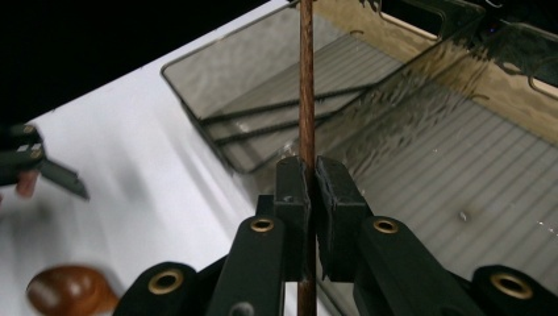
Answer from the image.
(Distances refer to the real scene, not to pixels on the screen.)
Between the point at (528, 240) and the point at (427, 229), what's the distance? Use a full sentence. Going straight from the point at (528, 240) to the point at (427, 229) covers 2.7 inches.
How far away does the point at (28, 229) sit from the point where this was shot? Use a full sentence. Along the camera's viewing axis, the point at (28, 229) is 11.0 inches out.
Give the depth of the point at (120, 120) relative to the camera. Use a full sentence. The depth at the point at (120, 120) is 13.9 inches.
